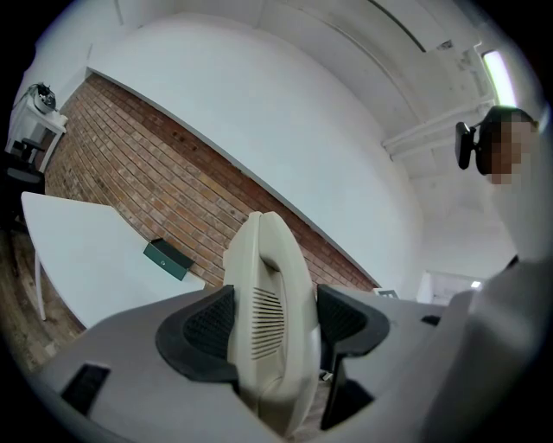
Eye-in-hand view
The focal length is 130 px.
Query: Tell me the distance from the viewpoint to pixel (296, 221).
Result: Depth: 93.0 cm.
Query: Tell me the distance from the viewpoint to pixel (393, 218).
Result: Depth: 118.3 cm.
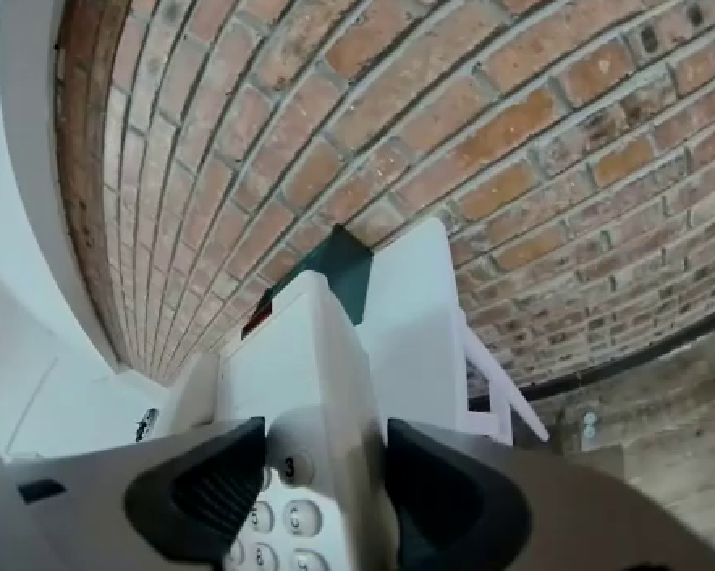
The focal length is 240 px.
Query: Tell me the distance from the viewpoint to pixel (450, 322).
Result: Depth: 21.9 cm.
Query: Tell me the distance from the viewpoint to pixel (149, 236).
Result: Depth: 46.2 cm.
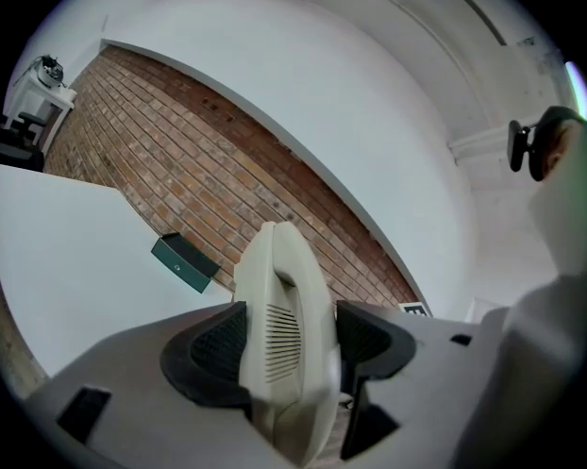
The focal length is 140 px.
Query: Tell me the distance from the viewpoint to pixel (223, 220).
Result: Depth: 59.0 cm.
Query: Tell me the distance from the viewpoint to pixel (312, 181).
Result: Depth: 68.0 cm.
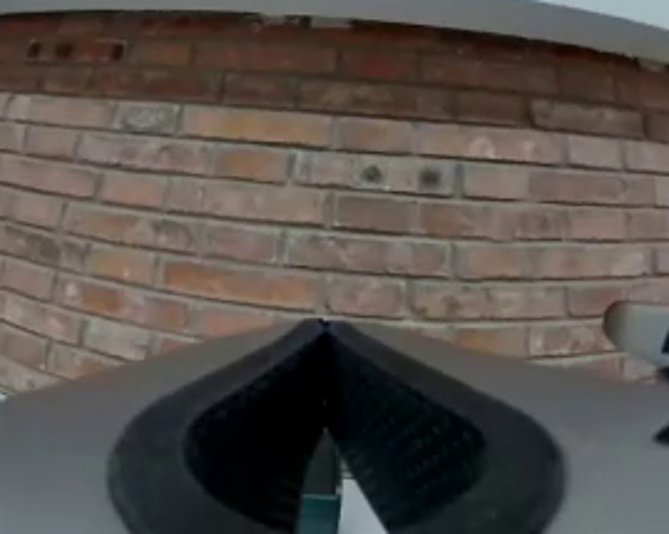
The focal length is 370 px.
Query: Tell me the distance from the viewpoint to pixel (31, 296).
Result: Depth: 55.8 cm.
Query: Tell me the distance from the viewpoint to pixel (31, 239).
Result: Depth: 54.9 cm.
